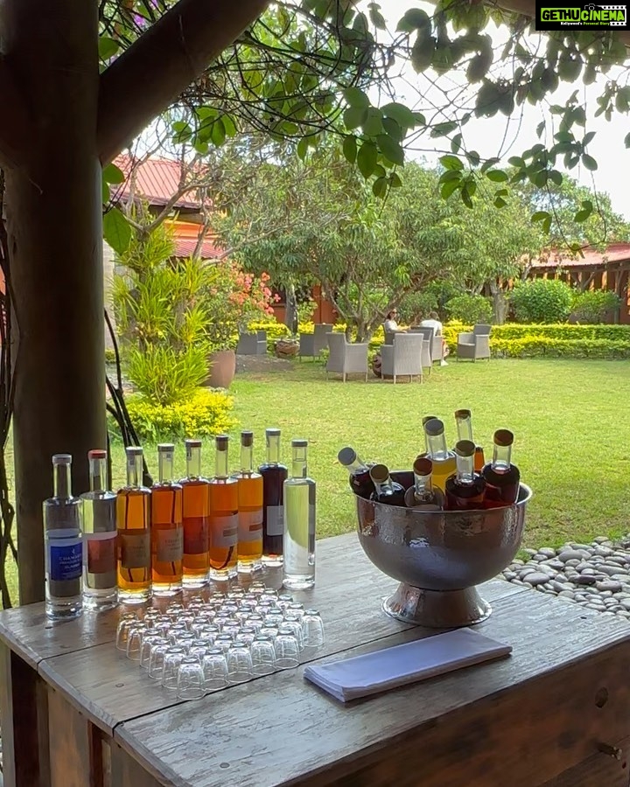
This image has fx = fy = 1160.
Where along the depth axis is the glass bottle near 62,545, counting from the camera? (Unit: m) 2.203
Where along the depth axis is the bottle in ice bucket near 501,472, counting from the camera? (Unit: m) 2.227
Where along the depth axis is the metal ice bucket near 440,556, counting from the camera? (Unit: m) 2.136
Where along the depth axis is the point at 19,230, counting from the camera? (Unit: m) 2.324
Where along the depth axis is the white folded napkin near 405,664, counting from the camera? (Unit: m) 2.029
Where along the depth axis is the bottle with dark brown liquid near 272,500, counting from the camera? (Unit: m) 2.482
